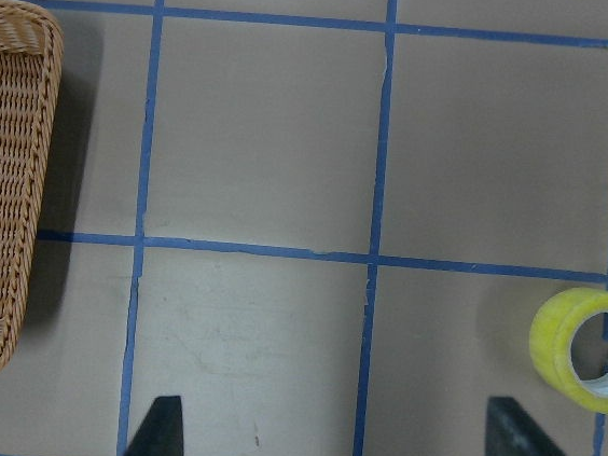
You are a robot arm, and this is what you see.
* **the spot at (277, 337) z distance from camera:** 20.2 inches
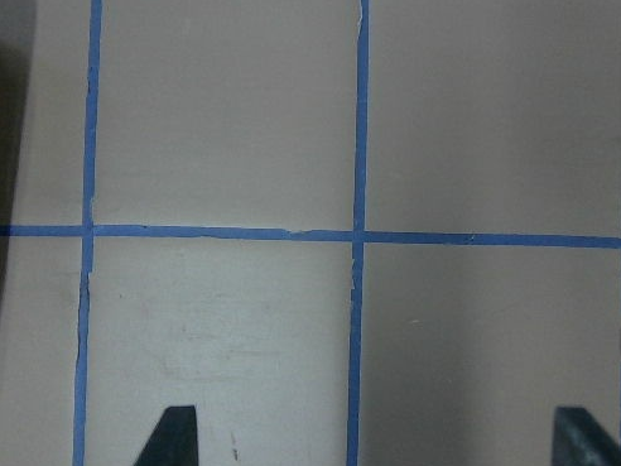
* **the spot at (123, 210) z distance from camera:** 20.8 inches
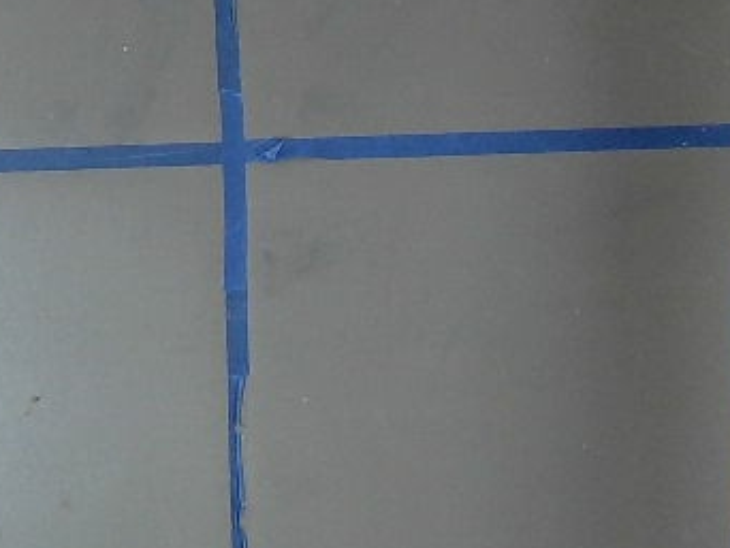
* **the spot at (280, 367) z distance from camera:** 17.8 inches
